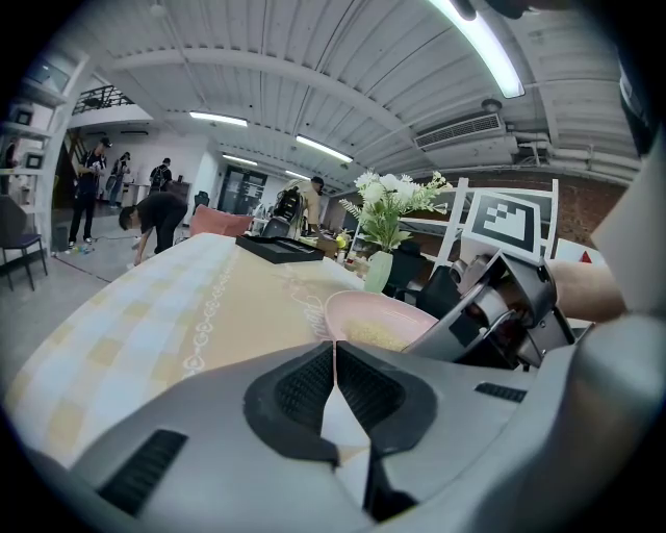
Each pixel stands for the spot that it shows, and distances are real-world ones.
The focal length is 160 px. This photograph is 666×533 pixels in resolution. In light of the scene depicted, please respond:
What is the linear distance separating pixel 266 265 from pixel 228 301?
0.208m

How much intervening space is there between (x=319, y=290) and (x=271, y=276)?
116mm

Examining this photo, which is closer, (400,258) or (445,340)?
(445,340)

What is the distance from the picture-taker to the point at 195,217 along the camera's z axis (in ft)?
3.866

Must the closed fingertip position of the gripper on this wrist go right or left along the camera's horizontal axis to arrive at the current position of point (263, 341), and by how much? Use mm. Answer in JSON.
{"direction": "left", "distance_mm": 83}

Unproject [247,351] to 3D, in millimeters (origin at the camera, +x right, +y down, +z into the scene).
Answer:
(-85, 87, 137)

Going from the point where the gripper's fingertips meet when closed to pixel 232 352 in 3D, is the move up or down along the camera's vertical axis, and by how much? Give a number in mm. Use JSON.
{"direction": "down", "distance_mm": 32}

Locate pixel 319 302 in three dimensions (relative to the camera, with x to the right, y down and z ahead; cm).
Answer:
(-2.2, 7.1, 29.6)

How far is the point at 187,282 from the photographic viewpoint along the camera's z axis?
19.9 centimetres

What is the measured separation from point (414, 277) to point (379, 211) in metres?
1.512

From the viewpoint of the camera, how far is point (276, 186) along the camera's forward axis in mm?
4580

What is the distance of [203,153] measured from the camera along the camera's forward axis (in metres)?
3.056

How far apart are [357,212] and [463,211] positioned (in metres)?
2.384

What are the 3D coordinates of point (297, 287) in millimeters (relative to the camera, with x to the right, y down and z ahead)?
(-73, 48, 328)

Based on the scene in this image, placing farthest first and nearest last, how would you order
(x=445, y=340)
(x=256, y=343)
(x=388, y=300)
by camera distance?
(x=388, y=300) → (x=256, y=343) → (x=445, y=340)

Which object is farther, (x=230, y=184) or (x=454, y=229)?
(x=230, y=184)

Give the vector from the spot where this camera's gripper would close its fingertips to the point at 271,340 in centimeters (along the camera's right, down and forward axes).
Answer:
(-7.7, 3.3, 5.3)

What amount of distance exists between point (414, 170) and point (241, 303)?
3.694 m

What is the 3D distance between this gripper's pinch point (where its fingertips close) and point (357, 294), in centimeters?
20.5

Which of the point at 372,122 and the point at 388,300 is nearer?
the point at 388,300

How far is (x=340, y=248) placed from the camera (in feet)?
4.296

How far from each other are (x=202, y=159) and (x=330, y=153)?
362.6 centimetres

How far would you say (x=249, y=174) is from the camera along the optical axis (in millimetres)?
4347

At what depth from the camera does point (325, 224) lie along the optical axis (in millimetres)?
4944

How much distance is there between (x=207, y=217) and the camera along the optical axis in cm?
123.8

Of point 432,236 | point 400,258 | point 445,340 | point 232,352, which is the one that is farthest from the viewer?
point 432,236

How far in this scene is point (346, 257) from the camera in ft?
5.062
